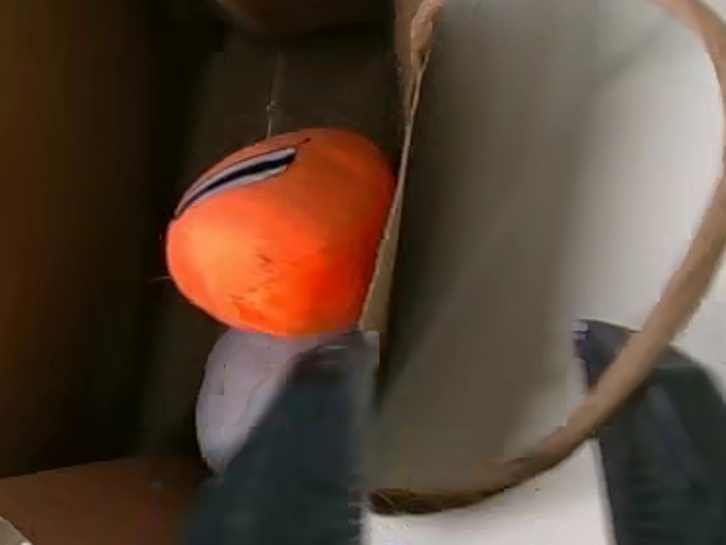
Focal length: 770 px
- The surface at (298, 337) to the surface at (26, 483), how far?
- Approx. 3.5 in
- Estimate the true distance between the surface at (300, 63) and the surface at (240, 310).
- Approx. 5.2 in
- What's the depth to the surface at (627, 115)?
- Approx. 6.9 in
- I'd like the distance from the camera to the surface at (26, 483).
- Approx. 8.7 in
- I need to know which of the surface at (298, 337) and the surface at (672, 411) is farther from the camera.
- The surface at (298, 337)
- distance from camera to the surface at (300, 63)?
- Approx. 11.7 in
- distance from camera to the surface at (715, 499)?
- Approx. 2.5 in
